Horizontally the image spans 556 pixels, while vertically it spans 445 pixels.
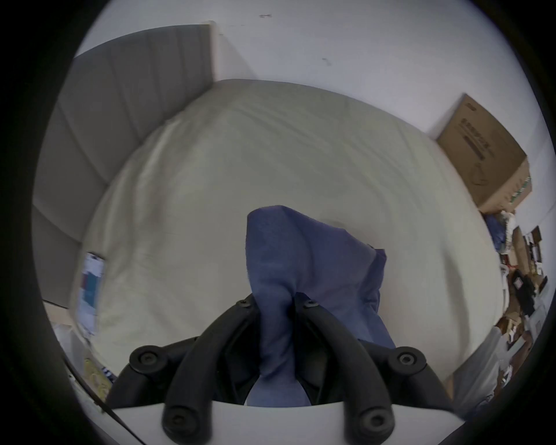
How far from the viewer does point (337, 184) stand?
31.6 centimetres

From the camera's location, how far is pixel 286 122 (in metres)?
0.42

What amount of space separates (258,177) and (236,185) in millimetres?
46

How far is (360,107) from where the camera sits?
2.046 feet

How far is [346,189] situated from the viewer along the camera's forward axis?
0.31 metres

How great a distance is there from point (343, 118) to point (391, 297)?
58.2cm

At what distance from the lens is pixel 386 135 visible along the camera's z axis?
19.39 inches

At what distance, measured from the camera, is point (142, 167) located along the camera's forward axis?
0.30m

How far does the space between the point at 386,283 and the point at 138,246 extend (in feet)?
1.40

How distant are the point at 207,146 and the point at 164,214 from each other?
0.19 m

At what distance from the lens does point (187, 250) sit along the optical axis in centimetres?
22.5

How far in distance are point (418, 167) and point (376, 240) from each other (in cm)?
42.4

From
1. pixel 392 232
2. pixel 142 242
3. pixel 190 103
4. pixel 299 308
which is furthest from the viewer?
pixel 190 103

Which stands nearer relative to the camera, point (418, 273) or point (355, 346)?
point (355, 346)

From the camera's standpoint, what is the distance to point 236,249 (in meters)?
0.23

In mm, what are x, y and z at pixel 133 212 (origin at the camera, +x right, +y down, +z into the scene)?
(-289, -22, 243)

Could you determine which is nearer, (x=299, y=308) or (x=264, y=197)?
(x=299, y=308)

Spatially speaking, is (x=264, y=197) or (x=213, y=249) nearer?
(x=213, y=249)

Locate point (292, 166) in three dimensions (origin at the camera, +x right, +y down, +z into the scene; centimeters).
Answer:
(3.0, -11.8, 32.8)

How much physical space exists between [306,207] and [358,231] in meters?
0.10

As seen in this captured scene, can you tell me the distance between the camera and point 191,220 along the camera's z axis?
0.814ft

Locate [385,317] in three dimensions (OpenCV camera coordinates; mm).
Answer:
(170, 149, 197)

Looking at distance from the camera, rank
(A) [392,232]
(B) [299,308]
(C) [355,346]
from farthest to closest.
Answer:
(A) [392,232], (B) [299,308], (C) [355,346]
